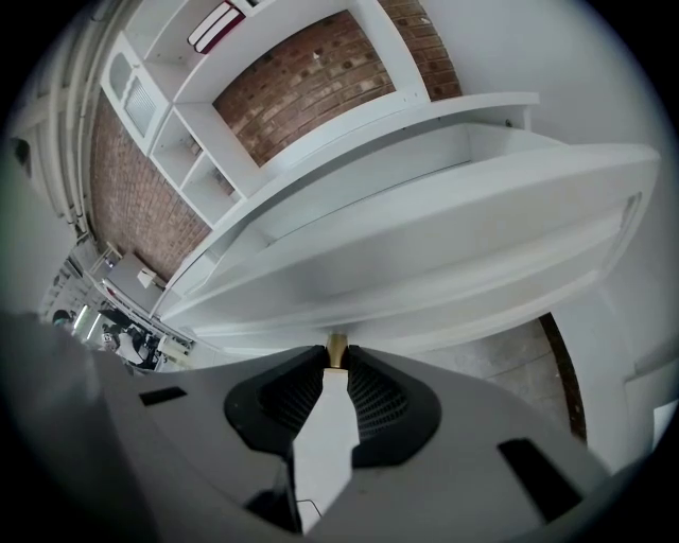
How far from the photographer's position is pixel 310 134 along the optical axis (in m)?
0.56

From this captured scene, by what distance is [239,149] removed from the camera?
551 mm

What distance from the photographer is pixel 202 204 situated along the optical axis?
0.60 metres

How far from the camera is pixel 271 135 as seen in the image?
2.007 feet

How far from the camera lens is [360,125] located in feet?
1.69

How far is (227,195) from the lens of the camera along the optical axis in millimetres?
743

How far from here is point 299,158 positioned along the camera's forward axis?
0.63m
